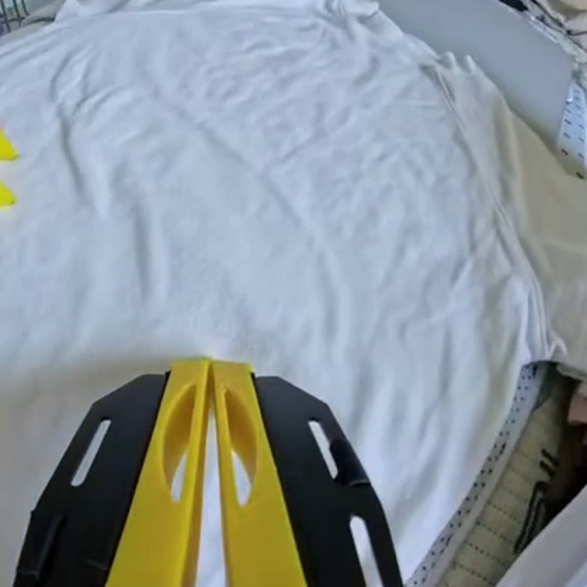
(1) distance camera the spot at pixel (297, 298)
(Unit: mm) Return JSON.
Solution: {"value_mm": 270}
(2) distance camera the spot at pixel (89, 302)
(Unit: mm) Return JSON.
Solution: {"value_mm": 234}
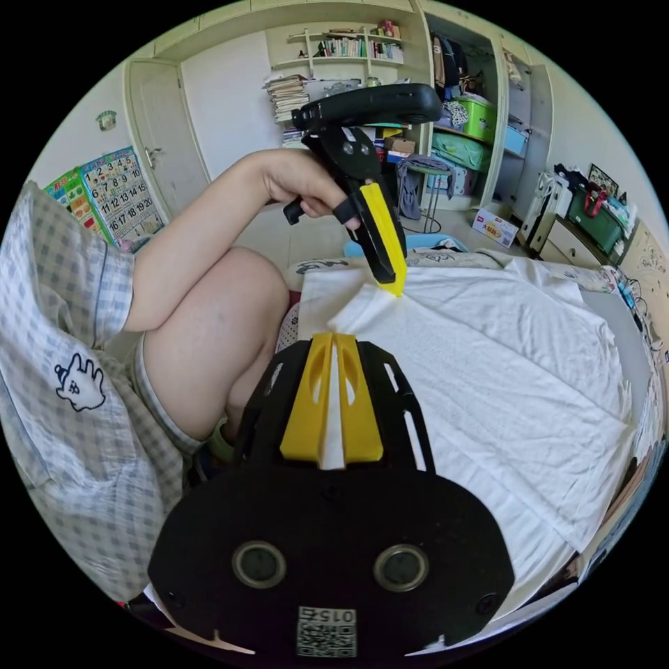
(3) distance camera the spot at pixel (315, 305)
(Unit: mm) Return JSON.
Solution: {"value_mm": 394}
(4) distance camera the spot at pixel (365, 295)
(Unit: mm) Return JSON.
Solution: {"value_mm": 368}
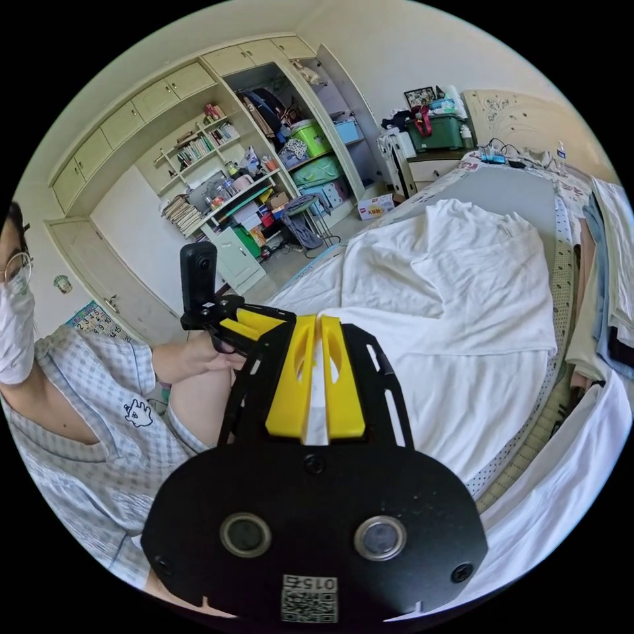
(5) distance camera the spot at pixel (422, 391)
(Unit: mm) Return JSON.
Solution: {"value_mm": 276}
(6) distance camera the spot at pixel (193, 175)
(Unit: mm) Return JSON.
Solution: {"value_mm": 1849}
